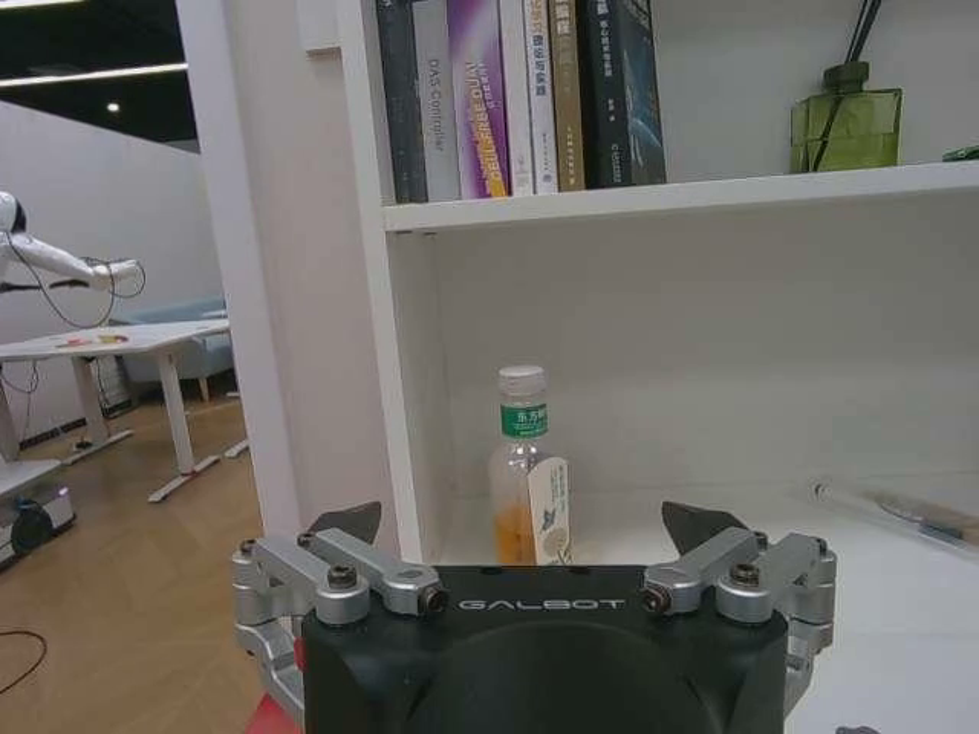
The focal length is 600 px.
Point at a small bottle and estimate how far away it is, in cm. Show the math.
Location: (528, 497)
Edge pixels: (489, 466), (564, 464)
Apparent size = sqrt((564 - 489)^2 + (466 - 464)^2) = 75 px
Actual size: about 6.7 cm
Depth = focal length * actual size / apparent size = 600 * 6.7 / 75 = 53.6 cm
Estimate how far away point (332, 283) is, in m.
0.721
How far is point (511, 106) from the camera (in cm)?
49.9
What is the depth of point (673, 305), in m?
0.697
